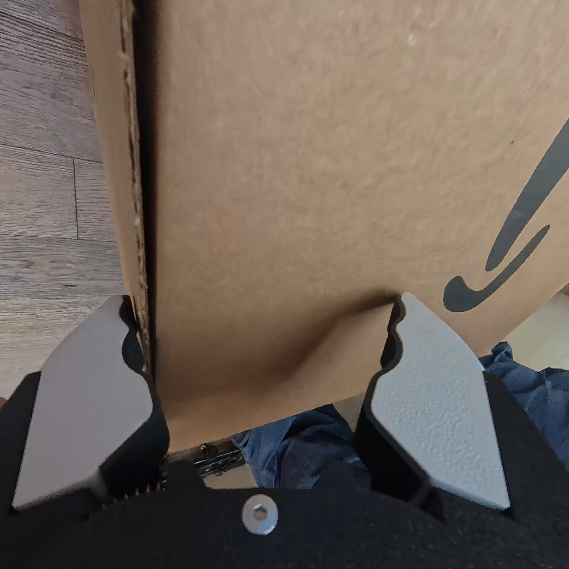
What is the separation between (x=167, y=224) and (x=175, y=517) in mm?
59

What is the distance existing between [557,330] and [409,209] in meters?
1.718

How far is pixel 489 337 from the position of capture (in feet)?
0.849

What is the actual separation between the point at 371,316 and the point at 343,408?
8.71 inches

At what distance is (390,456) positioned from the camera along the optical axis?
0.064m

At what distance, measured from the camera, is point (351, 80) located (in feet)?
0.221

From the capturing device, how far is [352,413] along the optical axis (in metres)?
0.316

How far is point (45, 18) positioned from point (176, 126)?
564 millimetres

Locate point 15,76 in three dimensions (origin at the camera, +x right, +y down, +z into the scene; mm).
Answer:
(-384, -293, 426)

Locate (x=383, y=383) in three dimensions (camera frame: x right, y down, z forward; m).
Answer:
(0.026, 0.026, 0.079)

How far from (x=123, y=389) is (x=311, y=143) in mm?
76

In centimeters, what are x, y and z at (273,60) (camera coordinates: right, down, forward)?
(-0.2, -4.0, 5.8)

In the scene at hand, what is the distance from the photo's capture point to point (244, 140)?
6.6 centimetres

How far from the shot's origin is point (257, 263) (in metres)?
0.089

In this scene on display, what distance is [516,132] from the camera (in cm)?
10.2

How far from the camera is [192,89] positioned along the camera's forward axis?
0.183ft

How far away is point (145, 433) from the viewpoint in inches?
2.48

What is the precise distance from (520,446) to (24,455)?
104 mm
